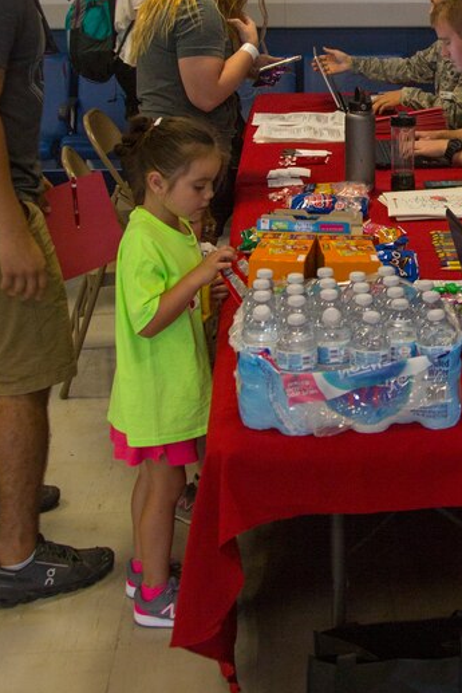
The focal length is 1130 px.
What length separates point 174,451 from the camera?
2.38 metres

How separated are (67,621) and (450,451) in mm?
1161

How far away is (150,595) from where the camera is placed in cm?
253

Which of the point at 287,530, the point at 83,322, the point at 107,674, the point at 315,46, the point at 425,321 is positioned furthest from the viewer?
the point at 315,46

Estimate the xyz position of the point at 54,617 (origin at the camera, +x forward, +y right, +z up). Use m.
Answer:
(2.60, -0.41, -0.63)

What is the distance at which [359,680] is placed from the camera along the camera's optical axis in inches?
70.3

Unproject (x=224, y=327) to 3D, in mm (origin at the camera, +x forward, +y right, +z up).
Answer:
(2311, -14, 38)

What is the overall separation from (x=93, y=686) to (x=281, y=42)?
4.57m

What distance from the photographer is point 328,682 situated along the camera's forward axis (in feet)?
5.86

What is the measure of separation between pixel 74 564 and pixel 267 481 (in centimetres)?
104

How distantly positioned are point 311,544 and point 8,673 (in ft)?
2.68

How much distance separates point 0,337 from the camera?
2.53 meters

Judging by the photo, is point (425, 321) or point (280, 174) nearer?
point (425, 321)

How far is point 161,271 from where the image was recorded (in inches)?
88.9

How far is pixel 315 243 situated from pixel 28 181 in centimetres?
68

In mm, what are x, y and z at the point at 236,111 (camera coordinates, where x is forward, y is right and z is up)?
(3610, 17, 747)

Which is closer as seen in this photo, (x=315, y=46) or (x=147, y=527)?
(x=147, y=527)

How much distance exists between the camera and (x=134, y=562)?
8.69ft

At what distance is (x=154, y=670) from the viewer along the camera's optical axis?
2.39 meters

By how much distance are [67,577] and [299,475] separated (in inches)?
41.8

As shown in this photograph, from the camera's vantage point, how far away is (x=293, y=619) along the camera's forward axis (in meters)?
2.52

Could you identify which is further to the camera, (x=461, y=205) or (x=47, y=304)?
(x=461, y=205)

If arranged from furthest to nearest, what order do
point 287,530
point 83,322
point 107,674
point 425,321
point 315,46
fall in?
point 315,46, point 83,322, point 287,530, point 107,674, point 425,321
